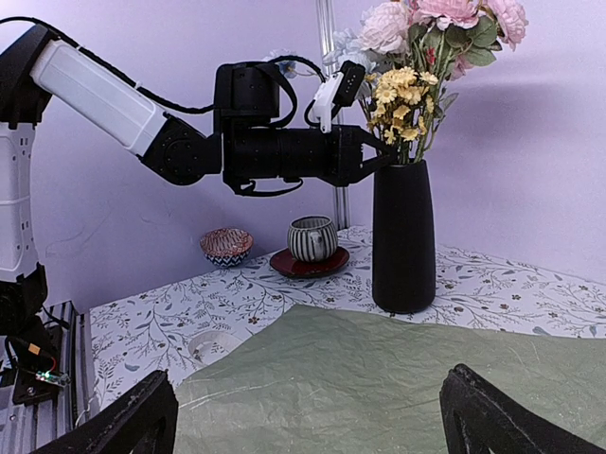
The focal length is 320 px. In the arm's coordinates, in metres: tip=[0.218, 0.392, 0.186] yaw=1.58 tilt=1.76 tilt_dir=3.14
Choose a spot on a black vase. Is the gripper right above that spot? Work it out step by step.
Black vase: pixel (402, 217)
Spot straight below the gripper: below the image
Offset right in the image ≈ 0.123 m
Offset up in the image ≈ 0.319 m
Image right, in the arm's axes = (cos(yaw), sin(yaw)) = (cos(1.58), sin(1.58)) = (-0.009, 1.000)
Image up, in the arm's axes = (-sin(yaw), cos(yaw)) = (-1.000, -0.009)
Move = offset right * image right + offset up * image up = 0.123 * (-0.009, 1.000) + 0.319 * (-1.000, -0.009) = (-0.320, 0.120) m
New position = tip + move = (0.218, 0.392) + (-0.320, 0.120) = (-0.102, 0.512) m
Distance to move = sqrt((-0.320)^2 + 0.120^2) = 0.342 m
Lined up (within 0.02 m)? 0.342 >= 0.02, so no
